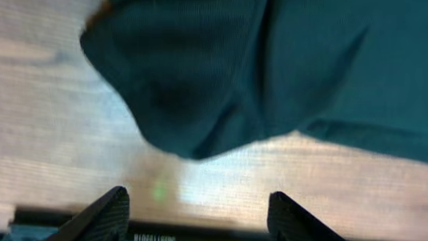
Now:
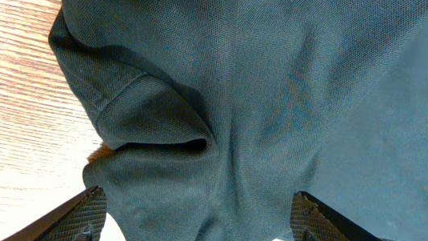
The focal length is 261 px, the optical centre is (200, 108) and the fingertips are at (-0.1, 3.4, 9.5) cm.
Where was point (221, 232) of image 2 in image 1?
[242, 120]
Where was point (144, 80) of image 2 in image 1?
out of view
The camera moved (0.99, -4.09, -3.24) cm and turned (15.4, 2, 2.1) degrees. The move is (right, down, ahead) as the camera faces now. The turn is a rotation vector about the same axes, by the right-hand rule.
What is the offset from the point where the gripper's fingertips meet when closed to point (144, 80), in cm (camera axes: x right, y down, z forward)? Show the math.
Same point in image 1: out of view, so can't triangulate
Depth by eye ~ 16.0 cm
Right of the camera = (x - centre x) * depth / focal length = (144 - 200) * 16.0 / 261 = -3.4 cm
Down from the camera = (y - centre y) * depth / focal length = (80 - 108) * 16.0 / 261 = -1.7 cm
From the fingertips = (right, down, depth) - fingertips = (-3.4, -1.7, 16.0) - (-0.1, 3.4, 9.5) = (-3.3, -5.1, 6.5) cm
Would the fingertips close on that exact spot? no
